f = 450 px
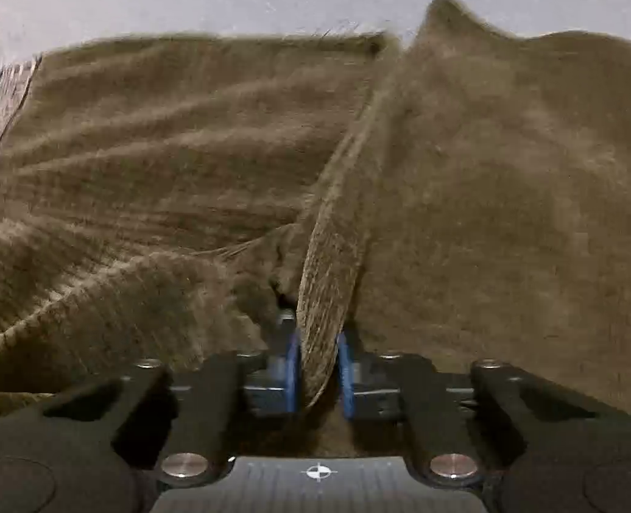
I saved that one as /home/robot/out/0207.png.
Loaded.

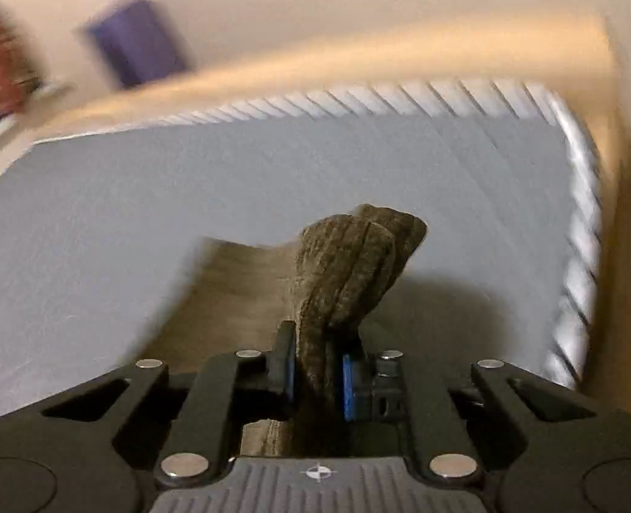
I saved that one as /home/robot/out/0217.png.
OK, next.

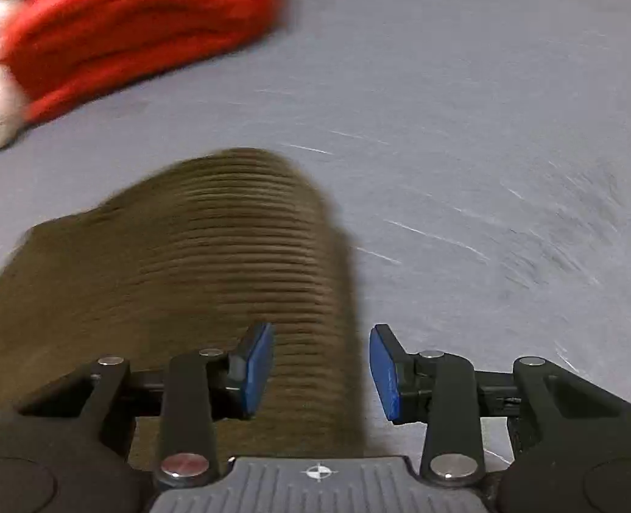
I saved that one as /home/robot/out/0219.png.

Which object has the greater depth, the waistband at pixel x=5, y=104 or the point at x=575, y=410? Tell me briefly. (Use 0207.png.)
The waistband at pixel x=5, y=104 is the more distant one.
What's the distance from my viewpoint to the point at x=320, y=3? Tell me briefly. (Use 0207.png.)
Roughly 381 millimetres.
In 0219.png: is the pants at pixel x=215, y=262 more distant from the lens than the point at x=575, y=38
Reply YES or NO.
NO
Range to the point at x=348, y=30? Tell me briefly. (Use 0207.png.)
347 millimetres, roughly.
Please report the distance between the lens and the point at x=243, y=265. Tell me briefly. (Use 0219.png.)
Looks like 298 millimetres.
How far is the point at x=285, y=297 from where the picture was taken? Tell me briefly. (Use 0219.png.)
About 284 millimetres from the camera.
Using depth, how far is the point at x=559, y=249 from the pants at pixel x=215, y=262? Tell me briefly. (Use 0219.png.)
Close to 252 millimetres.
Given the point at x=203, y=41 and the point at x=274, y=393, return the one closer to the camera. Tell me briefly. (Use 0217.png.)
The point at x=274, y=393, it seems.
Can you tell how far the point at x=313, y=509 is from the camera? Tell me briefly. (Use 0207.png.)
That's 51 millimetres.
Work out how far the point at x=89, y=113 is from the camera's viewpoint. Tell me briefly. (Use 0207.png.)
About 251 millimetres from the camera.
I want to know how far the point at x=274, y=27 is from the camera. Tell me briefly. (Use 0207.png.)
Roughly 360 millimetres from the viewpoint.
